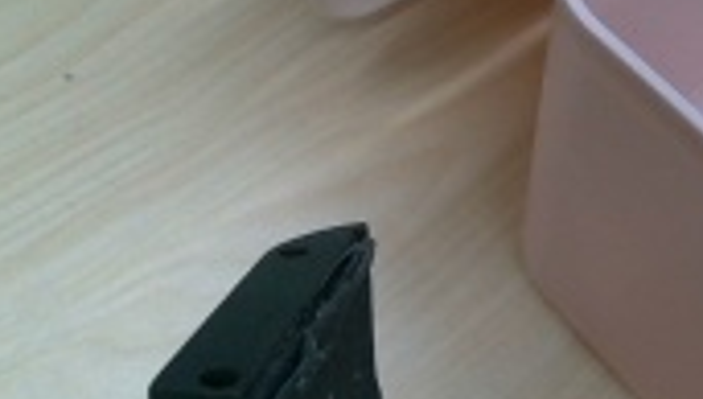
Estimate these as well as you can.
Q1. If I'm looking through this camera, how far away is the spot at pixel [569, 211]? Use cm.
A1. approximately 21.0 cm

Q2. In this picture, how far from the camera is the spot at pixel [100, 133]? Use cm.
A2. approximately 30.5 cm

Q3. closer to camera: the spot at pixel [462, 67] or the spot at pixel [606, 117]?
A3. the spot at pixel [606, 117]

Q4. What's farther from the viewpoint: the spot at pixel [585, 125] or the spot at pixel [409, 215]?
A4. the spot at pixel [409, 215]

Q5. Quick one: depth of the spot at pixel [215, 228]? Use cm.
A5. approximately 28.5 cm

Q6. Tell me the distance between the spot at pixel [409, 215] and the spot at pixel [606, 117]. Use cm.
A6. approximately 11.9 cm

